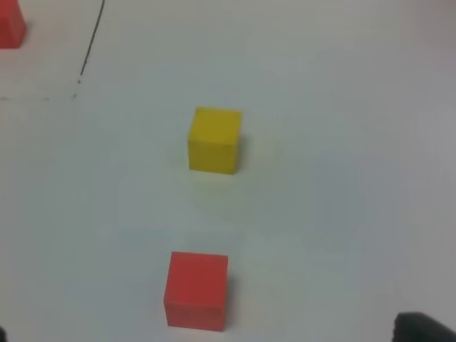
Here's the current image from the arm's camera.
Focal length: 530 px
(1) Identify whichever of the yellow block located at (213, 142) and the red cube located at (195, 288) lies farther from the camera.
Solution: I'd go with the yellow block.
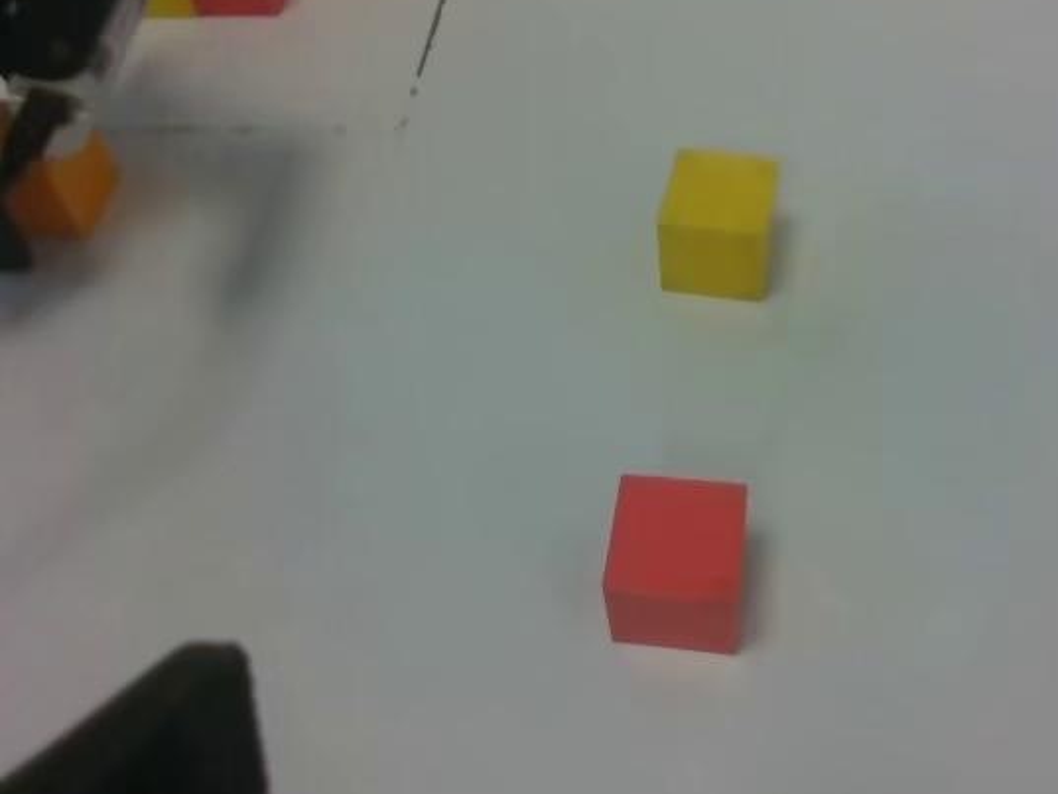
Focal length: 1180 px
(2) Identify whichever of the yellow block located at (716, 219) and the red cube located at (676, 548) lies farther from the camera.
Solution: I'd go with the yellow block.
